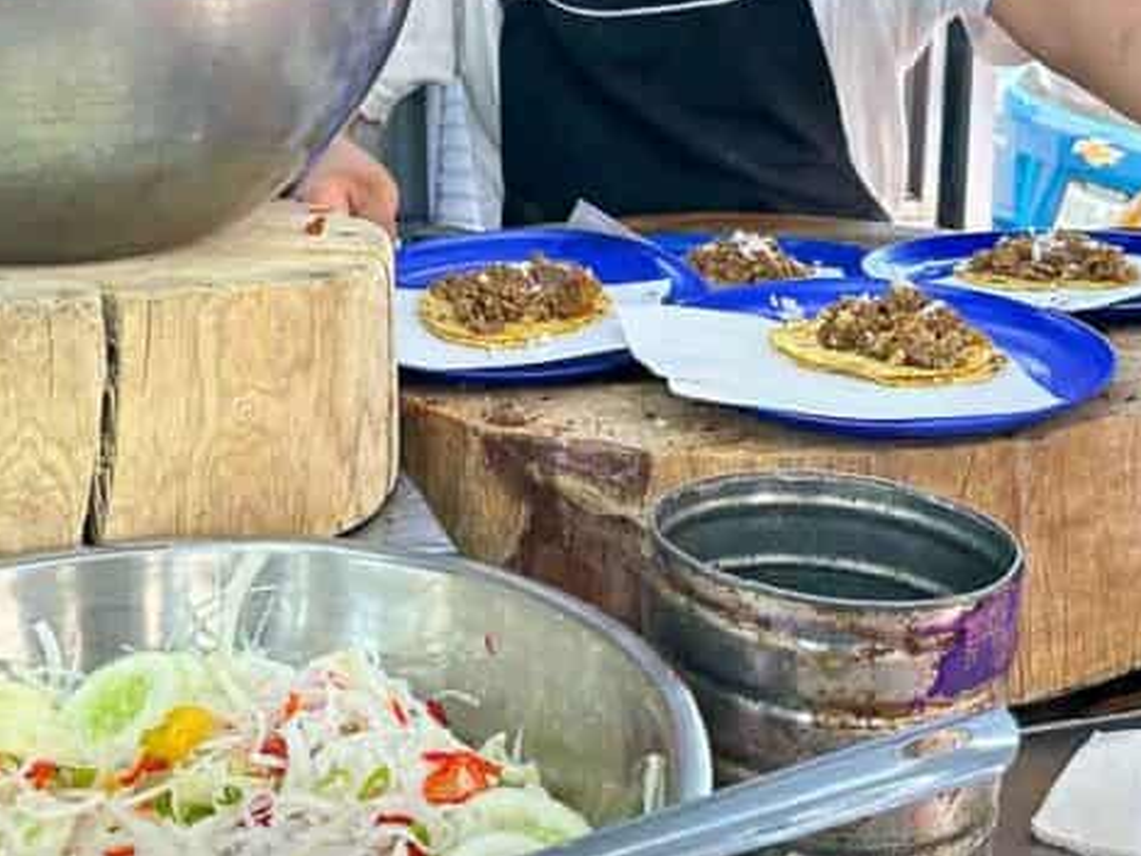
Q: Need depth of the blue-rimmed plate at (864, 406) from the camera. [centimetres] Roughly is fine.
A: It's about 96 centimetres away.
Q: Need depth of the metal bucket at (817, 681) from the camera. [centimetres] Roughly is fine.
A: It's about 68 centimetres away.
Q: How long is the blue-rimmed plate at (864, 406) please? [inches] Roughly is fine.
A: Around 9 inches long.
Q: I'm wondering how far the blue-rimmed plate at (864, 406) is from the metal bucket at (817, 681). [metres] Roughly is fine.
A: About 0.29 metres, straight-line.
